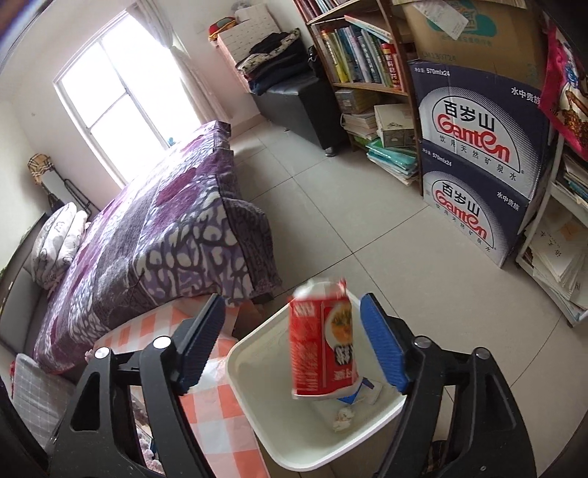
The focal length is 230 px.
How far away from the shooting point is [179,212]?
50.9cm

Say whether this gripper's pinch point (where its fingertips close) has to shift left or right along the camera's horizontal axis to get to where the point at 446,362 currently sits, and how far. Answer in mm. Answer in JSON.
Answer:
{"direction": "right", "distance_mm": 58}

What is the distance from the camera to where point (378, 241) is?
666mm

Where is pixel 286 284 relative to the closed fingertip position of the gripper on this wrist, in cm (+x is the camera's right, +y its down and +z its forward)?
(-2.7, 10.3, 56.9)

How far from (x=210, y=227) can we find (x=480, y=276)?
2.250 ft

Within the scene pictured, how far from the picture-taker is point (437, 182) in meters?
0.555

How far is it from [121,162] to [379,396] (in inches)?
115.52

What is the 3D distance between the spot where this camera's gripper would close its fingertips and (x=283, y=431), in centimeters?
27.8

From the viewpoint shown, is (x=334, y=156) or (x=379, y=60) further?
(x=334, y=156)

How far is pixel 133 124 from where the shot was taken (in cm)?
175.0

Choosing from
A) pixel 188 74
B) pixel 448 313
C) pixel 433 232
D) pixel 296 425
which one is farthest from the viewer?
pixel 188 74

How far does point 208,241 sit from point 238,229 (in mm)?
73

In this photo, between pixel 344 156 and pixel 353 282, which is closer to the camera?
pixel 353 282

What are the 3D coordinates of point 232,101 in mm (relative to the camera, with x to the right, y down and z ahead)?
(-630, -1404, 1925)

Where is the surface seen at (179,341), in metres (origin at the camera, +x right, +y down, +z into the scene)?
(-0.047, 0.042, 0.077)

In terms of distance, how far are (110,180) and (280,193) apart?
2291 mm

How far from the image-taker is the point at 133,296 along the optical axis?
46.7 centimetres

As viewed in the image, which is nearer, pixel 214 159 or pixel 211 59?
pixel 214 159

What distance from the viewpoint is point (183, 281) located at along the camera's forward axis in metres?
0.469

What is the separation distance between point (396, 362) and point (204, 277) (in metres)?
0.447

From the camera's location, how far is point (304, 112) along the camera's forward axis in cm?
91.7

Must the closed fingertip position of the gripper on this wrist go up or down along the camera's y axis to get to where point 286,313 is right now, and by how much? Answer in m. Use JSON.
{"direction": "down", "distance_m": 0.076}

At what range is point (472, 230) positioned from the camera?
0.491 meters

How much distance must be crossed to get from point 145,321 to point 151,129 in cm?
231.4

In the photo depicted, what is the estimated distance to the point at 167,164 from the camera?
105.3 centimetres

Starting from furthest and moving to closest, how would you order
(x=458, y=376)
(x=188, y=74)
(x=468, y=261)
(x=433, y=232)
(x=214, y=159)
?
1. (x=188, y=74)
2. (x=214, y=159)
3. (x=433, y=232)
4. (x=468, y=261)
5. (x=458, y=376)

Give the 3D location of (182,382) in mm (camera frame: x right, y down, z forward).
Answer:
(-39, 50, 61)
